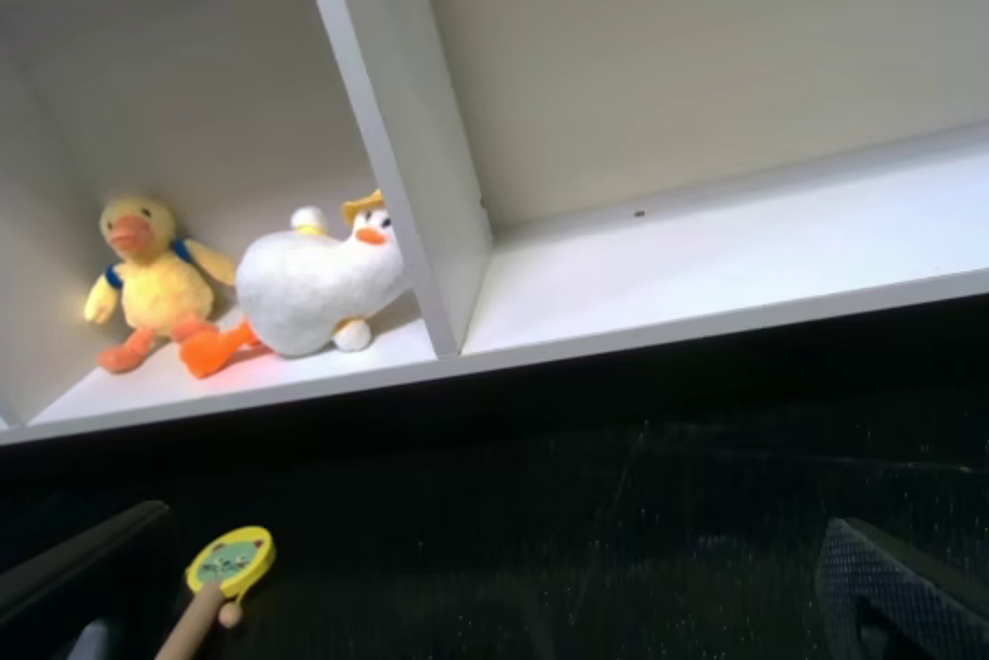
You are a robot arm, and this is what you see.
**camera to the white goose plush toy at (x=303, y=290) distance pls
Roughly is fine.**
34 centimeters.

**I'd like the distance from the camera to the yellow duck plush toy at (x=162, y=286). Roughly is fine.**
45 centimeters.

